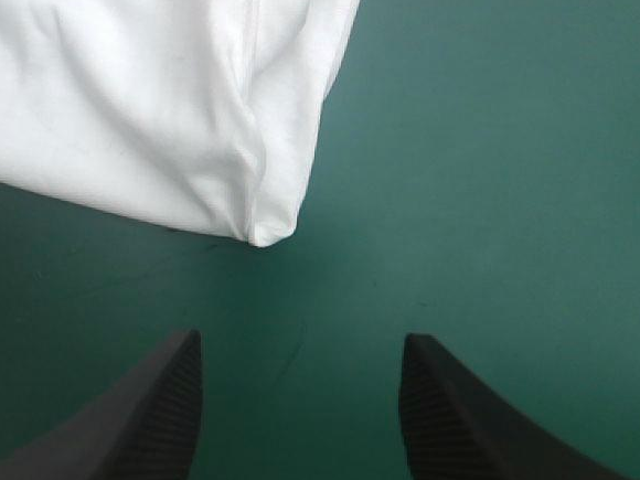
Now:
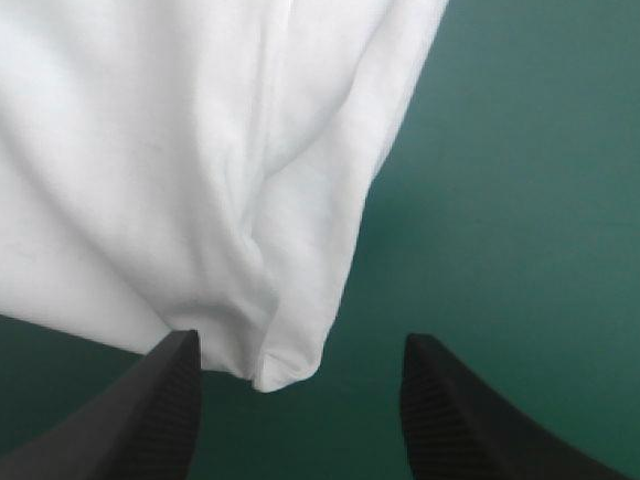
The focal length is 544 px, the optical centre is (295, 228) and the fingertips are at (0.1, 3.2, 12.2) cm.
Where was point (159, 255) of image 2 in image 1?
[183, 126]
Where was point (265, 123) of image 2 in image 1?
[254, 28]
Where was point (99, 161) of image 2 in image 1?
[139, 74]
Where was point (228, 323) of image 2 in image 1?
[232, 182]
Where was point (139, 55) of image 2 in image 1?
[167, 4]
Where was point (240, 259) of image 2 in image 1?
[242, 118]
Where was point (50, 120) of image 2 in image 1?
[105, 49]
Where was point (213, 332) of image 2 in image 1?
[221, 193]
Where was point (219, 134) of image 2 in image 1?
[225, 32]
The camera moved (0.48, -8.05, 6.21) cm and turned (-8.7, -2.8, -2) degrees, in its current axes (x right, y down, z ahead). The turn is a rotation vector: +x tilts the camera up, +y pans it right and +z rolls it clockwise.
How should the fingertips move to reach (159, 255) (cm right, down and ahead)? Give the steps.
In image 1: (183, 126)
Lens distortion: small
With the camera's turn undone = (183, 126) rotated by (8.7, 2.8, 2) degrees = (212, 35)
Shift in y = 35 - 255 = -220 px
Pixels from centre = 35 - 228 = -193 px
Depth = (focal length * move down - pixels from centre * move ahead) / shift = (544 * (-8.05) - (-193) * 6.21) / (-220) = (-4379.2 - (-1198.53)) / (-220) = -3180.67 / (-220) = 14.5 cm
Right of the camera = (x - centre x) * depth / focal length = (159 - 295) * 14.5 / 544 = -3.6 cm
Down from the camera = (y - centre y) * depth / focal length = (255 - 228) * 14.5 / 544 = 0.7 cm
Offset = (right, down, depth) - fingertips = (-3.6, 0.7, 14.5) - (0.1, 3.2, 12.2) = (-3.7, -2.5, 2.3) cm
Between the fingers? no
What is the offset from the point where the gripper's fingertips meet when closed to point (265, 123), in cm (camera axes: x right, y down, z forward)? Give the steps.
In image 1: (254, 28)
Lens distortion: small
With the camera's turn undone = (254, 28) rotated by (8.7, 2.8, 2) degrees = (288, -72)
Shift in y = -72 - 123 = -195 px
Pixels from centre = -72 - 228 = -300 px
Depth = (focal length * move down - pixels from centre * move ahead) / shift = (544 * (-8.05) - (-300) * 6.21) / (-195) = (-4379.2 - (-1863)) / (-195) = -2516.2 / (-195) = 12.9 cm
Right of the camera = (x - centre x) * depth / focal length = (265 - 295) * 12.9 / 544 = -0.7 cm
Down from the camera = (y - centre y) * depth / focal length = (123 - 228) * 12.9 / 544 = -2.5 cm
Offset = (right, down, depth) - fingertips = (-0.7, -2.5, 12.9) - (0.1, 3.2, 12.2) = (-0.8, -5.7, 0.7) cm
Between the fingers? no
